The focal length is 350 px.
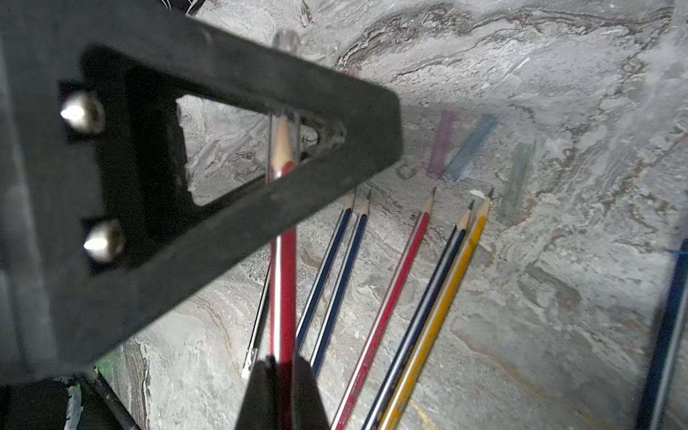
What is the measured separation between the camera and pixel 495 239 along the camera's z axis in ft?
0.728

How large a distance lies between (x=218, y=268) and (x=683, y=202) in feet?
0.732

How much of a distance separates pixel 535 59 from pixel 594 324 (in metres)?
0.159

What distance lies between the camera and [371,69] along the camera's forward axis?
316 millimetres

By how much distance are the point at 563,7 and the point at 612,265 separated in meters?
0.170

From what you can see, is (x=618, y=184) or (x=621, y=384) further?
(x=618, y=184)

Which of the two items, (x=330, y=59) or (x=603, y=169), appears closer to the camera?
(x=603, y=169)

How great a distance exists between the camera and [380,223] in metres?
0.256

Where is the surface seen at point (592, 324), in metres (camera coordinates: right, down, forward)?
(0.114, 0.047, 0.191)

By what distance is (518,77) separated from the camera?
254 millimetres

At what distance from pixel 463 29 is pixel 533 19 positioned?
4.7cm

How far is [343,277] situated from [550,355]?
0.117 m

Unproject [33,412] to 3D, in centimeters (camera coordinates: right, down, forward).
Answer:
(-25.9, 15.4, 26.9)

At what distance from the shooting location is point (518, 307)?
20.5 cm

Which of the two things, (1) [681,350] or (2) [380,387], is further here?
(2) [380,387]

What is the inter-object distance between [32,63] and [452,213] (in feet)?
0.735

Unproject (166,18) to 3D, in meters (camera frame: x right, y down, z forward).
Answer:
(-0.034, -0.035, 0.060)

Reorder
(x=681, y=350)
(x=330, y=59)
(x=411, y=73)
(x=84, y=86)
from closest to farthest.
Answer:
(x=84, y=86), (x=681, y=350), (x=411, y=73), (x=330, y=59)

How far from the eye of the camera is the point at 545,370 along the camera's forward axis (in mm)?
192

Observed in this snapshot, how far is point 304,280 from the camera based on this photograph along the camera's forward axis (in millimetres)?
264

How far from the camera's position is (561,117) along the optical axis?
0.764 feet

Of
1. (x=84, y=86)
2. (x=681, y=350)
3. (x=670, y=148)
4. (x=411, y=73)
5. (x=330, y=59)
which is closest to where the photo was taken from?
(x=84, y=86)

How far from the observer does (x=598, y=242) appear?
0.202 meters
